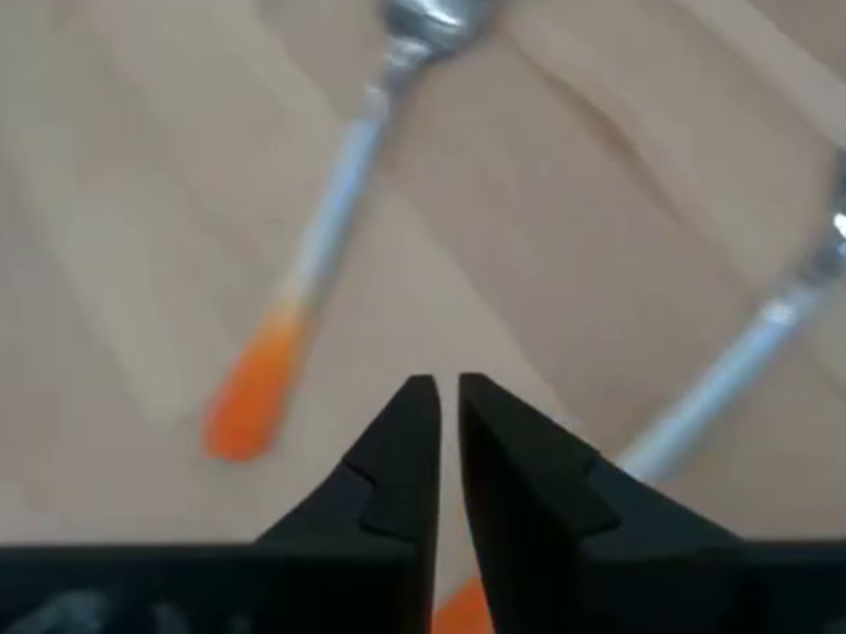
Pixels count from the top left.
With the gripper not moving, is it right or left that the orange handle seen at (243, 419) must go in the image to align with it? right
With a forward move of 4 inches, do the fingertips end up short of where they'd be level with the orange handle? no
